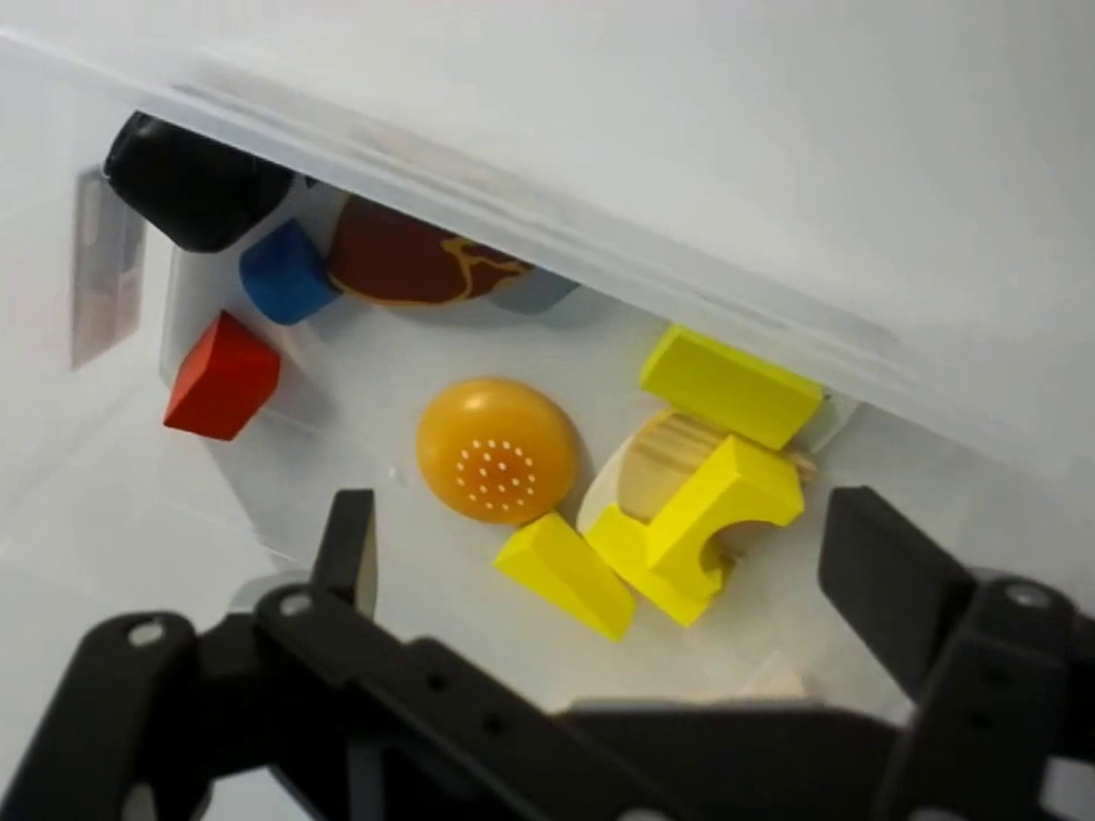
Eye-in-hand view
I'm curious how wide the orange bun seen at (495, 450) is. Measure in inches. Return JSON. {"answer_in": 2.8}
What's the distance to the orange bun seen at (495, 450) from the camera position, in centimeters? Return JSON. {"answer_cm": 35.1}
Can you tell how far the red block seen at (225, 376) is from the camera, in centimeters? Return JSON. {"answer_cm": 34.1}
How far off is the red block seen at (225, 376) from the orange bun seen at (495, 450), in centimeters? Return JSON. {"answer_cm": 11.5}
